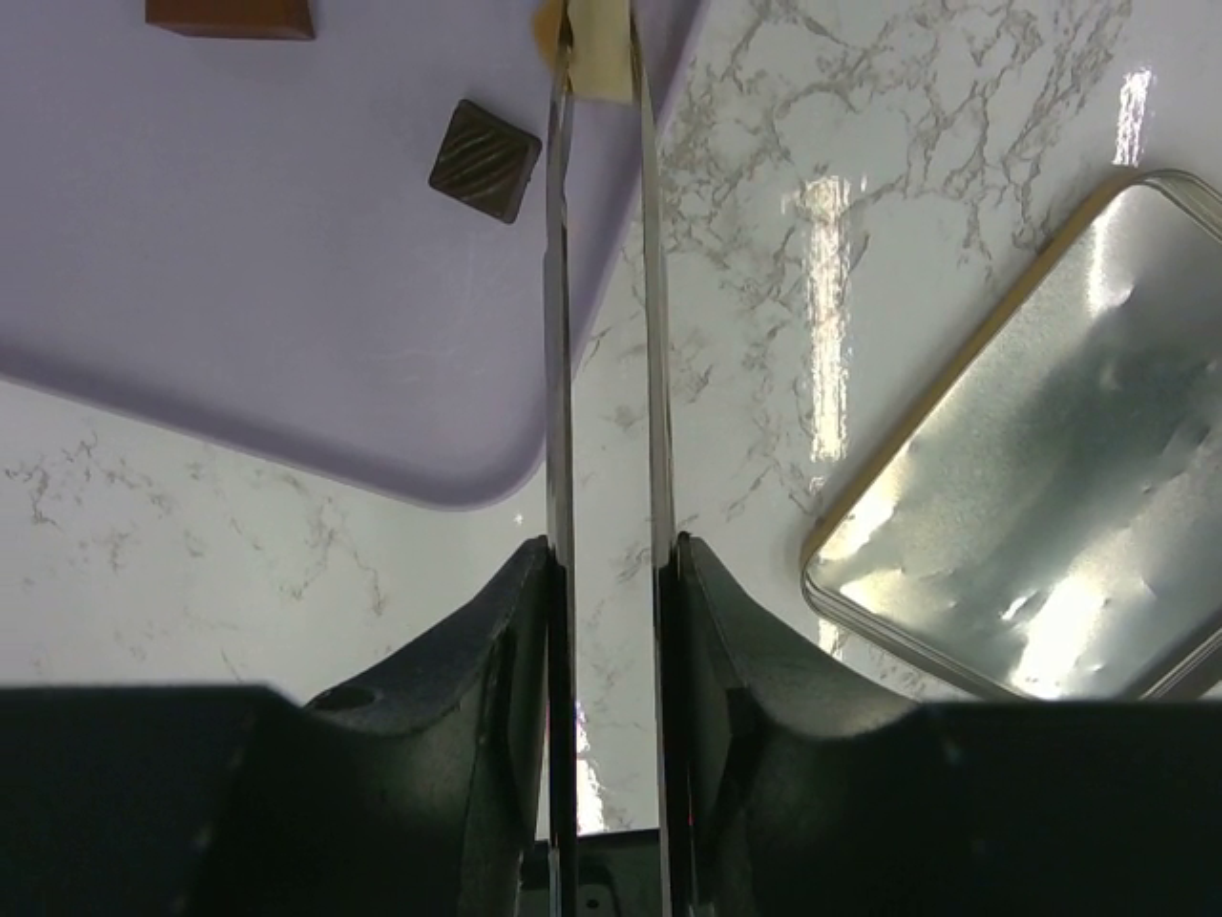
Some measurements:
1. Would the chocolate near (485, 161) go between two walls 60 mm apart?
yep
2. Tell me the distance from the viewpoint to the lilac board. Report lengths in millimeters. Leave out the unit.
234
3. depth from camera for the chocolate near (485, 161)
Report lengths in millimeters. Leave out the unit.
214
